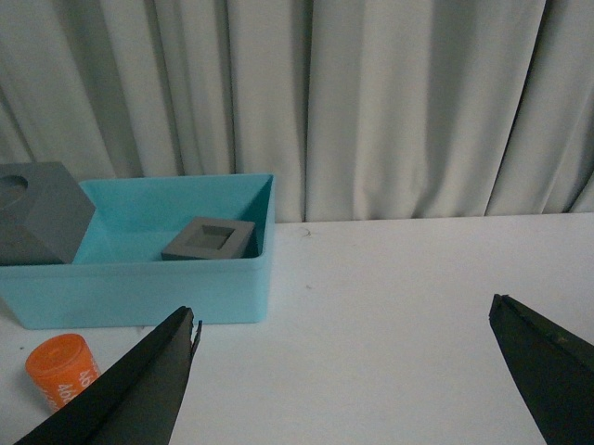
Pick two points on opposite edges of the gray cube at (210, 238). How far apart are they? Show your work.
True size: about 9.5 cm
Endpoints: (174, 238), (249, 238)
Size in the image = 249 - 174 = 75 px
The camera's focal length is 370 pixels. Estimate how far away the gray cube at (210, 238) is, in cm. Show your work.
Depth = focal length * true size / size in the image = 370 * 9.5 / 75 = 46.9 cm
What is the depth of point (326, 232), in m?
0.63
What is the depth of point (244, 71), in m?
0.51
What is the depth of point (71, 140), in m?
0.57
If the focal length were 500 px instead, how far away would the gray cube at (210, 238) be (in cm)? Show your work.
Depth = focal length * true size / size in the image = 500 * 9.5 / 75 = 63.3 cm
